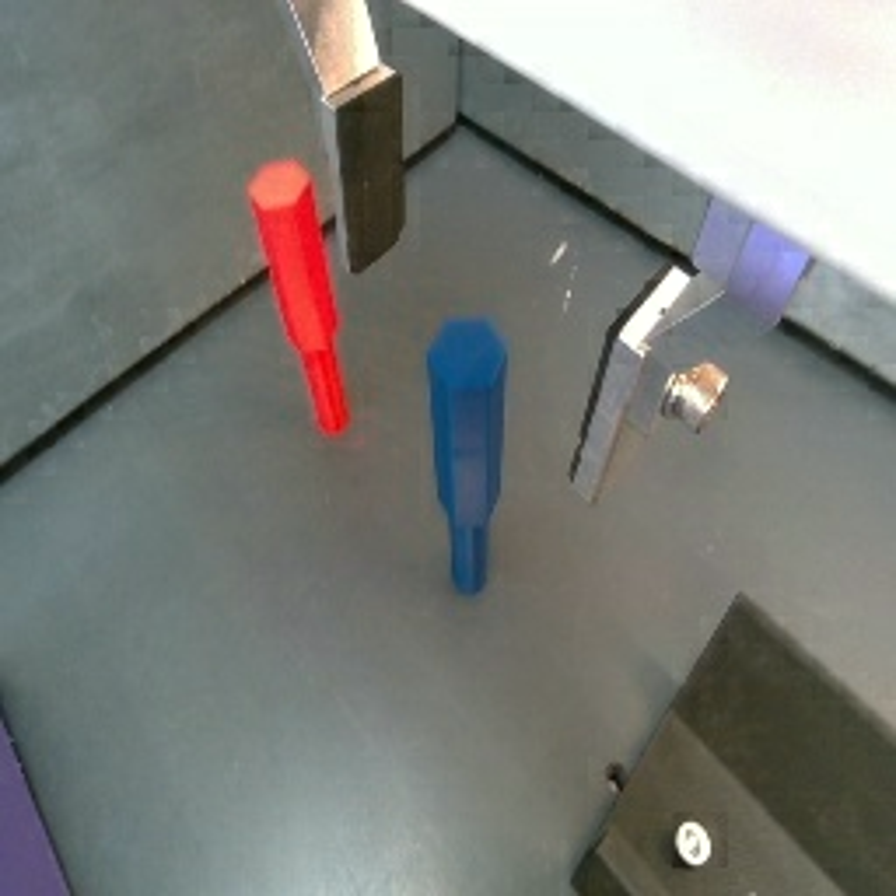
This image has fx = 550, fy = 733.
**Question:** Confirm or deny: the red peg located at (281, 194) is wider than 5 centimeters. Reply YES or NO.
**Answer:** NO

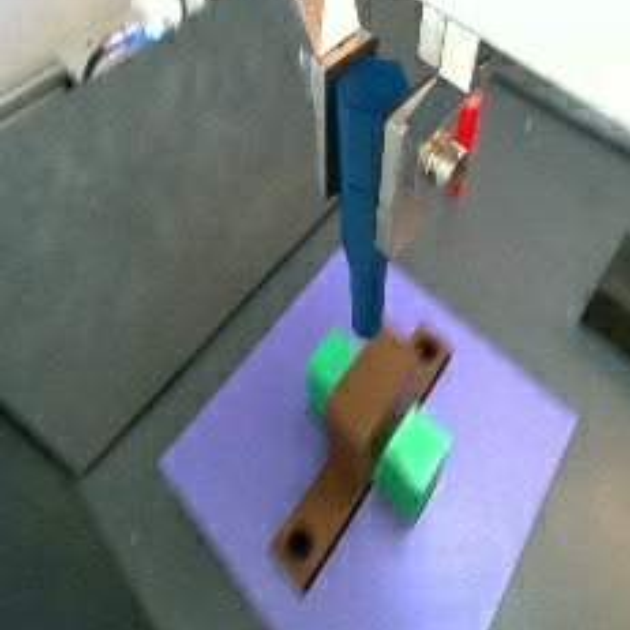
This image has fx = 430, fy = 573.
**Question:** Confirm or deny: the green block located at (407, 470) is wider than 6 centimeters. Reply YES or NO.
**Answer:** NO

